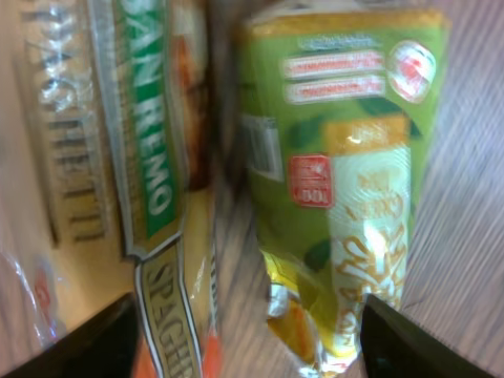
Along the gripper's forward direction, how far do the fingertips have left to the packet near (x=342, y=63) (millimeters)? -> Approx. 25 millimeters.
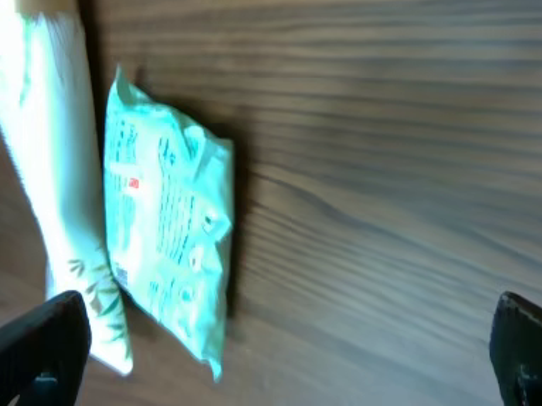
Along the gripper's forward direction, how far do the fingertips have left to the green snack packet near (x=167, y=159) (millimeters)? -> Approx. 102 millimeters.
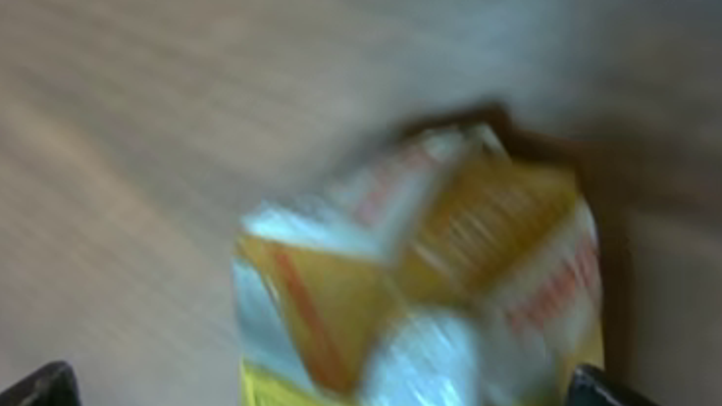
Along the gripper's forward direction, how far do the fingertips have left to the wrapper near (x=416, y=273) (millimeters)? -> Approx. 5 millimeters.
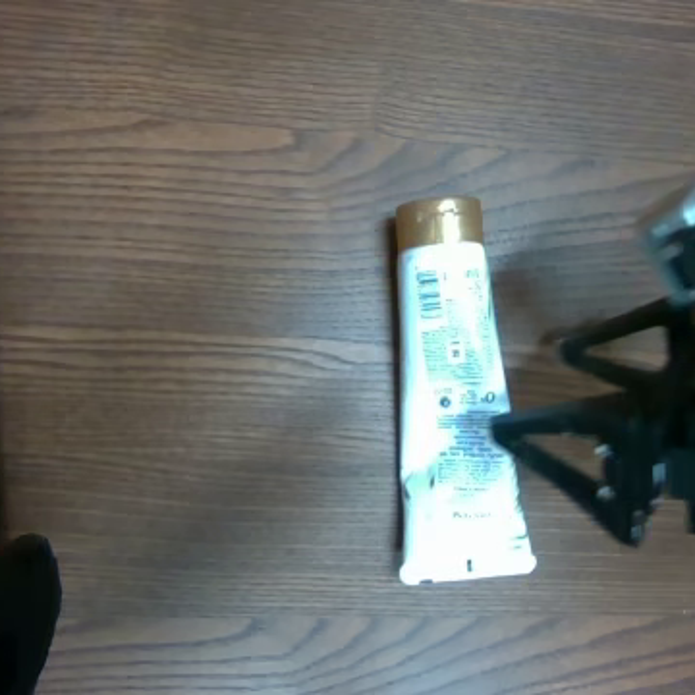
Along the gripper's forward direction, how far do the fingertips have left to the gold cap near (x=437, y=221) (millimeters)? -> Approx. 256 millimeters.
